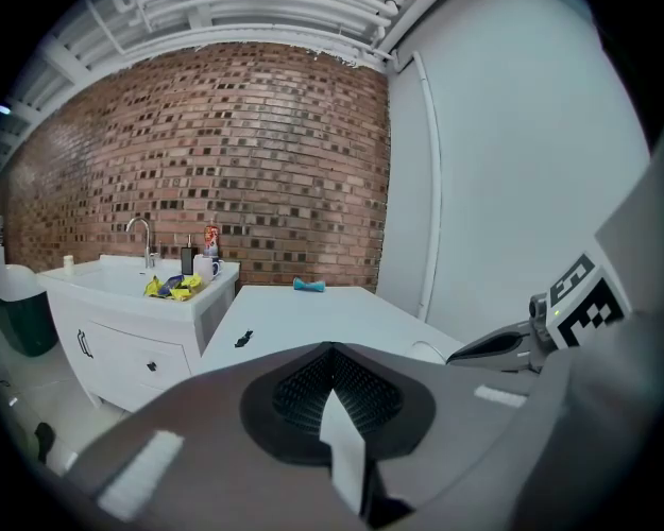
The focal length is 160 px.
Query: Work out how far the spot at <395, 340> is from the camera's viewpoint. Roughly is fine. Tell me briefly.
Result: Roughly 37 centimetres.
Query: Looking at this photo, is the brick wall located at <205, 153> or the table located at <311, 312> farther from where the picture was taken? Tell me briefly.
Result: The brick wall.
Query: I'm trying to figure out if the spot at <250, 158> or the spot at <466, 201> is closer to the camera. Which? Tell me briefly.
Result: It's the spot at <466, 201>.
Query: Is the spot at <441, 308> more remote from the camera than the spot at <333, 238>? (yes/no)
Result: No.
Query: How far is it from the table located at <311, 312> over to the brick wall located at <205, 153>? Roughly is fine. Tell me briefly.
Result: roughly 96 centimetres
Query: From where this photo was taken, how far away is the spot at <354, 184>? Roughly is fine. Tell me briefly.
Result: Approximately 89 centimetres.
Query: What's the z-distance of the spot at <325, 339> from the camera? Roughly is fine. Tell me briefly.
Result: It's roughly 35 centimetres from the lens.
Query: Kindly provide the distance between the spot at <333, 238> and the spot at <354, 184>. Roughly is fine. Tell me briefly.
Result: It's about 35 centimetres.
